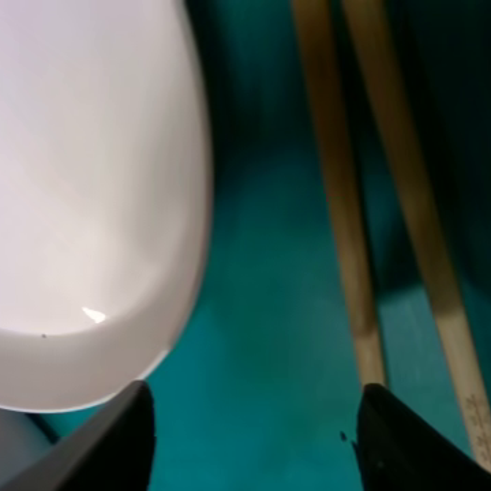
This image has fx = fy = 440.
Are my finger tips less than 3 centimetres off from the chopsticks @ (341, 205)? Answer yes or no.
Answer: No.
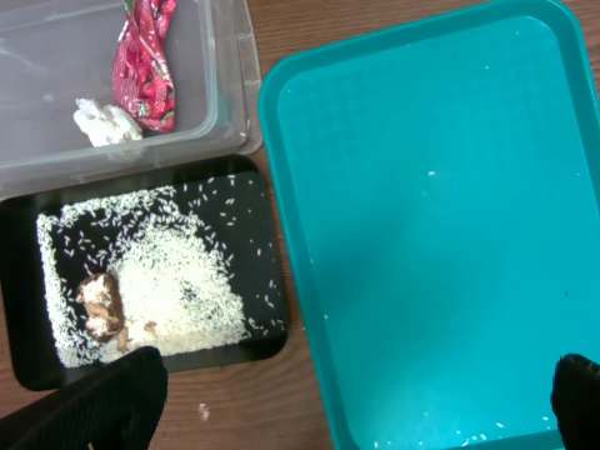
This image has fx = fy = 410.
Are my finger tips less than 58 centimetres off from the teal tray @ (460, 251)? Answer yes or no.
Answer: Yes.
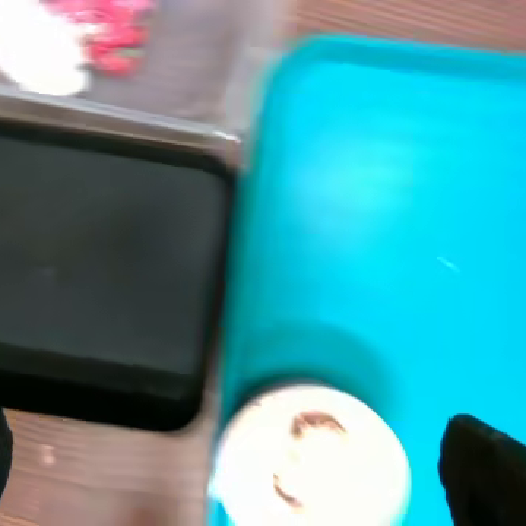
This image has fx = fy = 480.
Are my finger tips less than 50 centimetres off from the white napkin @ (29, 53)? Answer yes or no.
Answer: Yes.
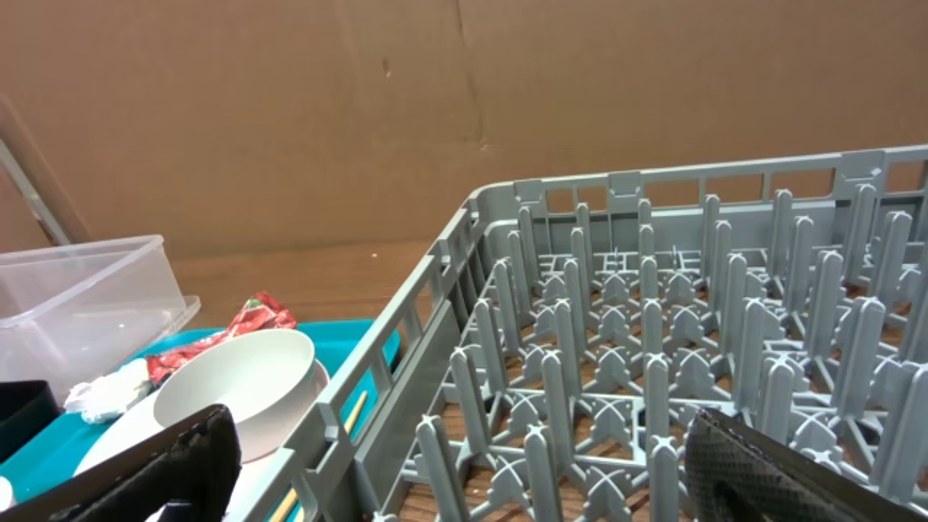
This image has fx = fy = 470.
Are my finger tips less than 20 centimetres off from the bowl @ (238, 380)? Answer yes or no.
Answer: No.
